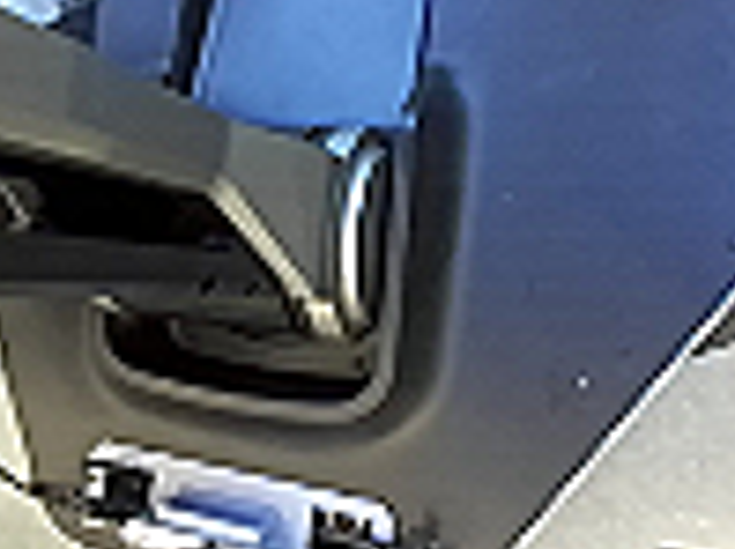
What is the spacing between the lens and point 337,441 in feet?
1.335

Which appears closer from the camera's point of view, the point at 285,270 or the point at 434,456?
the point at 285,270

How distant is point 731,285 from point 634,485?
0.351 meters

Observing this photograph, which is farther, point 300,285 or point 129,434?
point 129,434

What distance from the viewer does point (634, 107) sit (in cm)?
39.2

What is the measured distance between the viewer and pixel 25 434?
51.7cm

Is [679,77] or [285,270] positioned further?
[679,77]

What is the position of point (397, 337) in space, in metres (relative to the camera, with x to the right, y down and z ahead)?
(0.017, 0.036, 0.386)

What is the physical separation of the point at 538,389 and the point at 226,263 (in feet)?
0.620

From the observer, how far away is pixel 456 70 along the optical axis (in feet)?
1.380

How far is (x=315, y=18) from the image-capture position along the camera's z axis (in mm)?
466

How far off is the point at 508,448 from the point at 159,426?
0.795 feet

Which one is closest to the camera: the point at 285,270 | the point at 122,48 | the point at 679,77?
the point at 285,270

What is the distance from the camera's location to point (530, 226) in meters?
0.398

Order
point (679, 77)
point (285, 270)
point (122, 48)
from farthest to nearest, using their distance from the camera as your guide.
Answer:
point (122, 48) > point (679, 77) > point (285, 270)

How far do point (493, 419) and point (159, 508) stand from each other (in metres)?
0.242

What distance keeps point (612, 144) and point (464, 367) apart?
15.6 cm

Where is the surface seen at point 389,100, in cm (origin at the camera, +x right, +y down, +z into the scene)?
(1.4, -11.2, 42.9)

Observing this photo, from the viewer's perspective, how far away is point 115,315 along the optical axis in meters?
0.489

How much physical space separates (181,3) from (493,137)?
262mm

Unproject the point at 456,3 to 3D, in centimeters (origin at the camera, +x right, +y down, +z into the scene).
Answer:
(5.7, -17.4, 42.7)

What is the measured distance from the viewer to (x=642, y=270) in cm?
37.9

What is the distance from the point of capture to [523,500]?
0.378m
